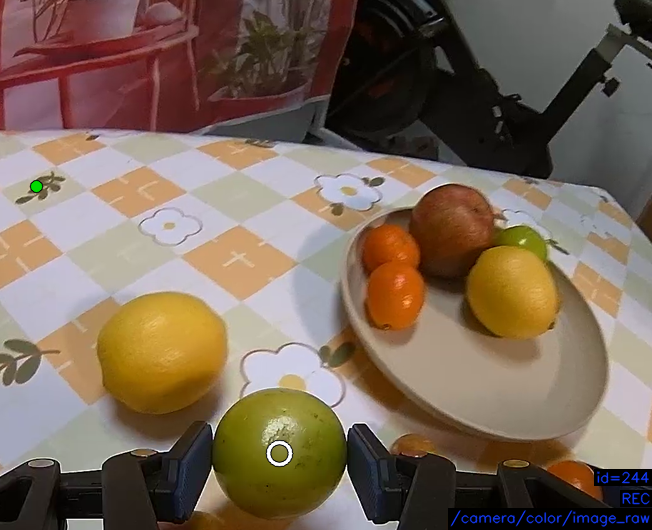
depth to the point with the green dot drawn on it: 318 mm
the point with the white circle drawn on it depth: 127 mm
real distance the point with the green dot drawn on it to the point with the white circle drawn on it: 312 mm
